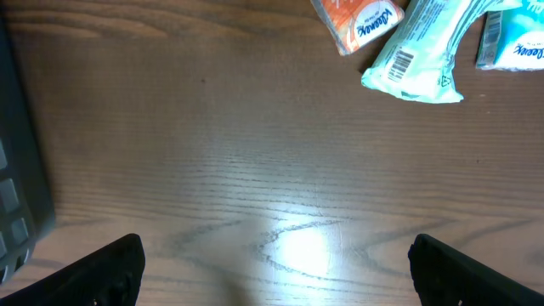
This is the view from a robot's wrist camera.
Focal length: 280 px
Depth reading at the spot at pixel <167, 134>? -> I'd estimate 269mm.
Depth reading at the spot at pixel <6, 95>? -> I'd estimate 236mm.
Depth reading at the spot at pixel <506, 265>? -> I'd estimate 297mm.
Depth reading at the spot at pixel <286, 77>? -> I'd estimate 254mm.
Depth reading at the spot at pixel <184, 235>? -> I'd estimate 296mm.
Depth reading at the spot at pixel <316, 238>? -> I'd estimate 294mm.
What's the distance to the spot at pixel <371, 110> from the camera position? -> It's roughly 260mm from the lens.
